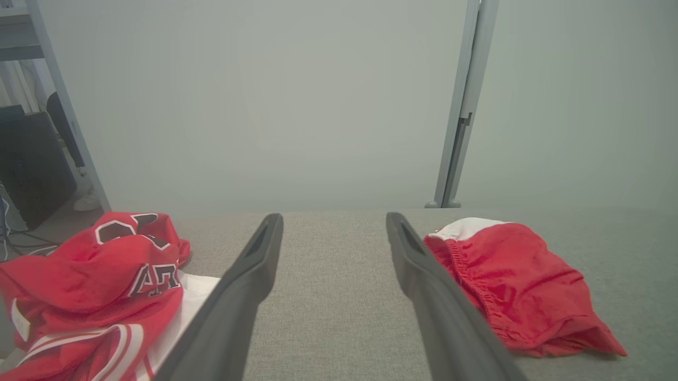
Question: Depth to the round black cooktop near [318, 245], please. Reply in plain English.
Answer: I can't find the round black cooktop in this picture.

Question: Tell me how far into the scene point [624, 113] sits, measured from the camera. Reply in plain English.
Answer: 703 mm.

